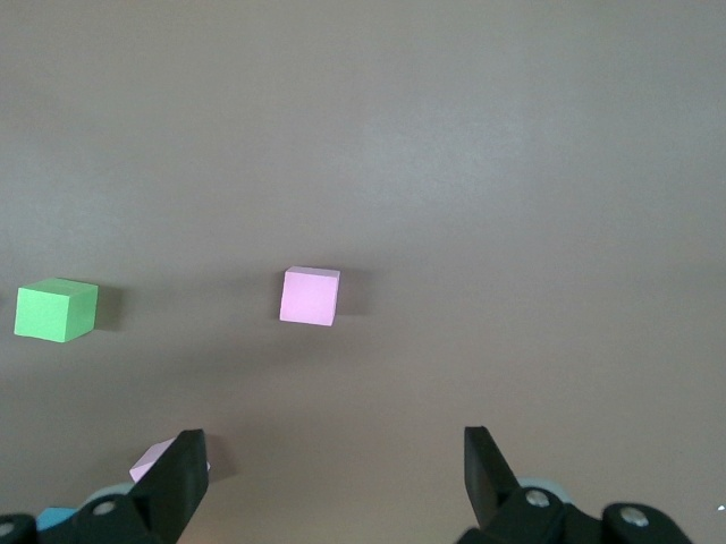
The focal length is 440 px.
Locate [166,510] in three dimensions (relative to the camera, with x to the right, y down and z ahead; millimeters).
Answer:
(-55, 65, 119)

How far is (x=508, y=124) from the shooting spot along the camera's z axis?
1.775 ft

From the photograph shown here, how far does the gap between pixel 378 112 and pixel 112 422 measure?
54.9 centimetres

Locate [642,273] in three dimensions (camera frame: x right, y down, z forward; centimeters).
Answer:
(36.1, 0.0, 56.8)

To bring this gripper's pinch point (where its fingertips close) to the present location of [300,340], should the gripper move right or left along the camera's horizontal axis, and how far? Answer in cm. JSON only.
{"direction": "left", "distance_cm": 7.7}

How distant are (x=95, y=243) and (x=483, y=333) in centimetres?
52.2

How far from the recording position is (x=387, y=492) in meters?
0.62

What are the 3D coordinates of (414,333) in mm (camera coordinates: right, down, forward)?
(65, 80, 584)

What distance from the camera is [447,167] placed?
550 mm

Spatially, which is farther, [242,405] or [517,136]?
[242,405]

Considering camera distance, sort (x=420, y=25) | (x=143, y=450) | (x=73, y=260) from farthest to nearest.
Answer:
(x=143, y=450), (x=73, y=260), (x=420, y=25)

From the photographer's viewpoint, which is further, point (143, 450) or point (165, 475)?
point (143, 450)

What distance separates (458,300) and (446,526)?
1.088 feet

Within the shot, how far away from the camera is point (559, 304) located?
57.6cm

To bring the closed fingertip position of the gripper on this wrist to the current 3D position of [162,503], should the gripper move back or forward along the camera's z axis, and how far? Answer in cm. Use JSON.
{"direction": "back", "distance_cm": 4.7}

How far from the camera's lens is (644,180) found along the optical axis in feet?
1.80

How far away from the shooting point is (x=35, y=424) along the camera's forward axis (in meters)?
0.60

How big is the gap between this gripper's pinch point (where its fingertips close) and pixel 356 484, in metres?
0.51

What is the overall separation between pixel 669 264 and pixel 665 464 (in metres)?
0.28

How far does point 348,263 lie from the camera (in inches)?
22.45

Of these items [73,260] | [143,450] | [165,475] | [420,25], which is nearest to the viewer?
[165,475]

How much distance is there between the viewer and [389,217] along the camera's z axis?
1.839 ft

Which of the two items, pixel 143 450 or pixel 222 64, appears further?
pixel 143 450

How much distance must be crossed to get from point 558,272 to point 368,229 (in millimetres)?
254

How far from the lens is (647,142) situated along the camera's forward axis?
0.54m

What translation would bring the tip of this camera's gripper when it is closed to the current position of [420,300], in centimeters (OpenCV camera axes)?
(8.2, -2.4, 41.3)

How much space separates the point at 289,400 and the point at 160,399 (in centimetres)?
17.8
